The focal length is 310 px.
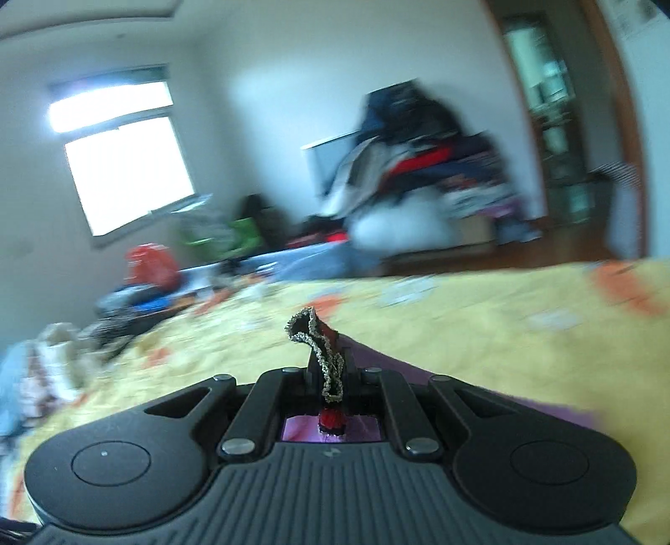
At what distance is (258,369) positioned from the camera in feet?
1.703

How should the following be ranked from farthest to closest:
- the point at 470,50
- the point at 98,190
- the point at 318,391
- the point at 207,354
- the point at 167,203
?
the point at 167,203, the point at 98,190, the point at 470,50, the point at 207,354, the point at 318,391

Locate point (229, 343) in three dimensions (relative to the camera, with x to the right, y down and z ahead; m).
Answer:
(-0.217, 0.134, 0.630)

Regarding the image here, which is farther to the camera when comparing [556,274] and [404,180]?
[404,180]

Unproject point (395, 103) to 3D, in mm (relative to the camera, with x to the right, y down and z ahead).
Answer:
(403, -1129, 1747)

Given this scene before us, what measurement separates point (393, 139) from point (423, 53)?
32.01 inches

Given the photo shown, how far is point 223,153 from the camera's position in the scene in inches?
113.24

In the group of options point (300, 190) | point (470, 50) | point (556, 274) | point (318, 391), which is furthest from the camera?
point (300, 190)

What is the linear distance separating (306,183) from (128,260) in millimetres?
1679

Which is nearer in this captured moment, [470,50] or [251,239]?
[470,50]

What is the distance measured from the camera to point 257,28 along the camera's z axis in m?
2.140

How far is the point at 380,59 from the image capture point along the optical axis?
1882 millimetres

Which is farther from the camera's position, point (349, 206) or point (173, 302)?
point (349, 206)

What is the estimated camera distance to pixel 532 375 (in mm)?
296

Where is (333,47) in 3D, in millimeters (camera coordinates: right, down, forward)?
(15, -1848, 1985)

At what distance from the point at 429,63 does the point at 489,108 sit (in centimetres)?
52.5

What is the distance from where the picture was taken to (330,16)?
1.839 meters

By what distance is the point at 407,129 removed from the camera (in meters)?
1.656

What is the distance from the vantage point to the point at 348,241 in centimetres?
105.0

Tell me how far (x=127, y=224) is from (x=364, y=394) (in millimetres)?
2616

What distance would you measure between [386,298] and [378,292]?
0.136ft

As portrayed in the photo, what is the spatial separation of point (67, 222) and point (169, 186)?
3.273 feet

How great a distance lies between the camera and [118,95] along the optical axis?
1.922 meters
